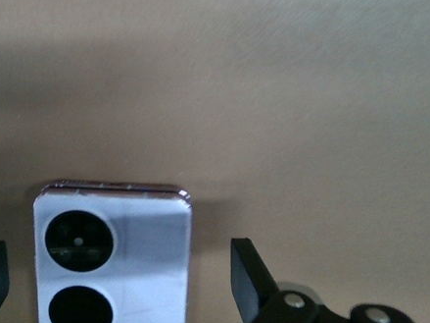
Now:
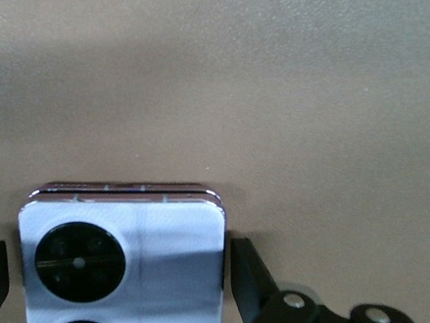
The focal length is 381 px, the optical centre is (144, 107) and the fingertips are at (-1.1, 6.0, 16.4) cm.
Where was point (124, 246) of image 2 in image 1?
[112, 230]
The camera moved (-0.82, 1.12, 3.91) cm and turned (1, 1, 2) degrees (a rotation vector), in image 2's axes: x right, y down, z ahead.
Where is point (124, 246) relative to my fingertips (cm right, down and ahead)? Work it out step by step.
In image 1: (112, 230)
Lens distortion: small, but the shift is too small to rely on once the turn is undone
Depth: about 12.9 cm
Right of the camera = (x - centre x) * depth / focal length = (124 - 144) * 12.9 / 381 = -0.7 cm
Down from the camera = (y - centre y) * depth / focal length = (246 - 107) * 12.9 / 381 = 4.7 cm
Offset = (right, down, depth) - fingertips = (-0.7, 4.7, 12.9) - (-1.1, 6.0, 16.4) = (0.4, -1.3, -3.5) cm
Between the fingers? maybe
